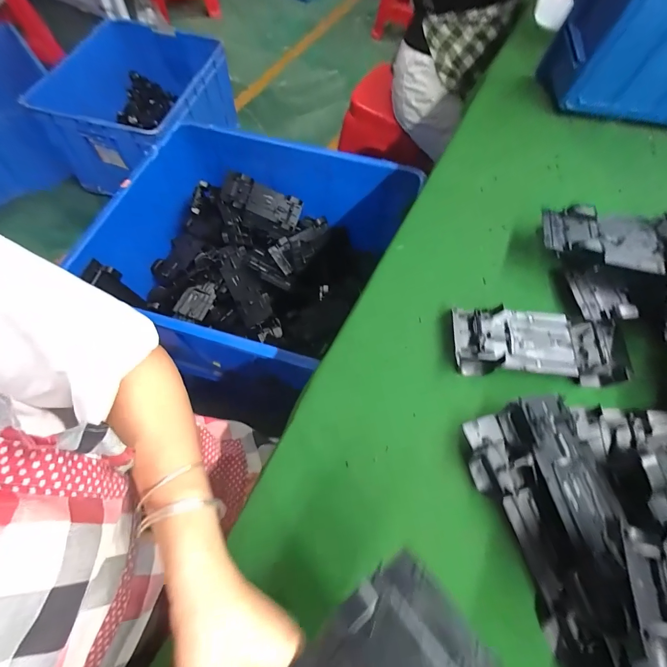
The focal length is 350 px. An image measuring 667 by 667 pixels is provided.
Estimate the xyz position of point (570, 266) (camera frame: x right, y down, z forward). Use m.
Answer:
(0.287, -0.082, 0.420)

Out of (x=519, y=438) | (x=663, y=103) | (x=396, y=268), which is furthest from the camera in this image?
(x=663, y=103)

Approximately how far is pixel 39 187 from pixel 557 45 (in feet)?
6.021

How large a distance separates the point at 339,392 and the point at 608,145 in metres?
0.592

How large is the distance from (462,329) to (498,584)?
226 millimetres

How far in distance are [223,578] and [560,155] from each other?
669 mm

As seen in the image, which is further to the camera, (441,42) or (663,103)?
(441,42)

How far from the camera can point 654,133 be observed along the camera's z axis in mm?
561

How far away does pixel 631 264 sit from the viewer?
15.41 inches

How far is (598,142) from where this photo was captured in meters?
0.549

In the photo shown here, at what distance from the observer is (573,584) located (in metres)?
0.266

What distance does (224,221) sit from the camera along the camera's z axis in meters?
0.874

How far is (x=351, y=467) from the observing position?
319 mm

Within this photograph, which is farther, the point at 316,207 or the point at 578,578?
the point at 316,207

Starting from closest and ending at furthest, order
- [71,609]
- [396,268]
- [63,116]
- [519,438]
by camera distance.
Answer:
1. [71,609]
2. [519,438]
3. [396,268]
4. [63,116]

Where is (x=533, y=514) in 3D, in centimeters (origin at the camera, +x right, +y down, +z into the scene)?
(16.8, 15.2, 29.1)

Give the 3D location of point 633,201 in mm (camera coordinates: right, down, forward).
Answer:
(433, -190, 501)

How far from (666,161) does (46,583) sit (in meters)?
0.849

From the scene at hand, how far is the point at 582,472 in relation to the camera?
303 millimetres

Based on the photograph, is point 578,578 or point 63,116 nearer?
point 578,578

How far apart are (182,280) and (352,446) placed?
2.124 feet

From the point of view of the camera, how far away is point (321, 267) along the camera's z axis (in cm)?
83.0

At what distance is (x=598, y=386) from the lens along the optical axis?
1.210 ft
